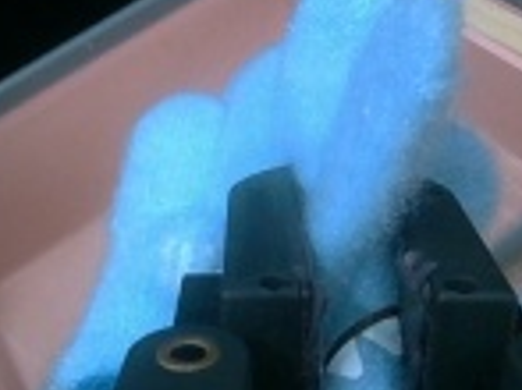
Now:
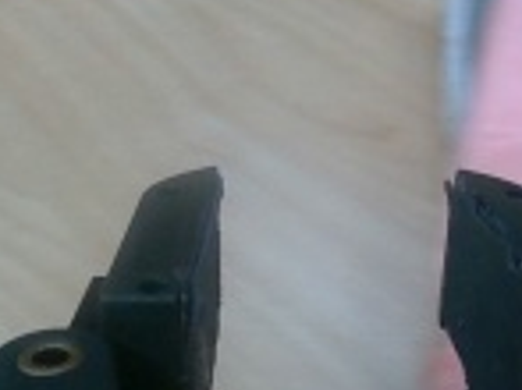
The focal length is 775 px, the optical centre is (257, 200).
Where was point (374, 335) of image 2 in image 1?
out of view
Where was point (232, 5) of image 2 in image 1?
out of view
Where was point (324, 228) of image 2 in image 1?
out of view
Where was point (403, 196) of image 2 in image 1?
out of view
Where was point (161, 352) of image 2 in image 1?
on the gripper
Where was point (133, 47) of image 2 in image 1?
out of view
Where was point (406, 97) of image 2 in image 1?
out of view
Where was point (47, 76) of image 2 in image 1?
out of view
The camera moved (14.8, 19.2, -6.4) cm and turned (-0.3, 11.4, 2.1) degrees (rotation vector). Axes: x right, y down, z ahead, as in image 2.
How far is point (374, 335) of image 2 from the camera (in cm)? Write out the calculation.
Match in image 1: out of view, so can't triangulate
Estimated depth ~ 20.1 cm
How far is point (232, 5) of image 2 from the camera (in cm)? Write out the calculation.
Match in image 1: out of view, so can't triangulate
Estimated depth ~ 29.2 cm
